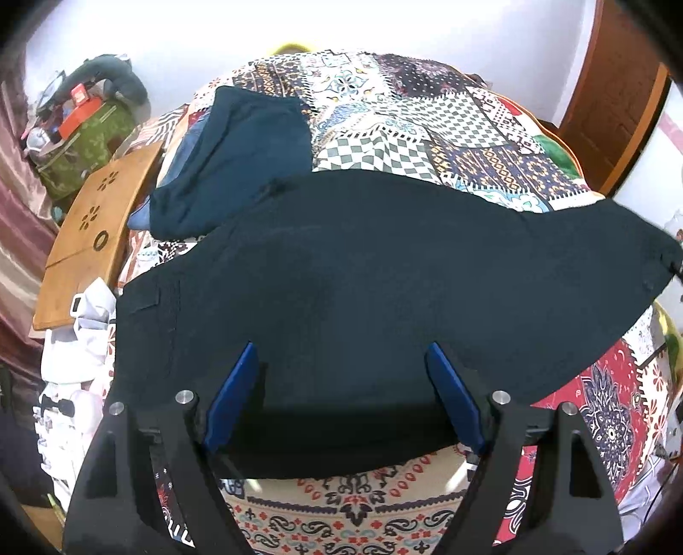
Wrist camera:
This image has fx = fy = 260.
- patchwork bedspread in view: True
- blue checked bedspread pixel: Not found
- the folded dark teal garment depth (from camera): 35.8 centimetres
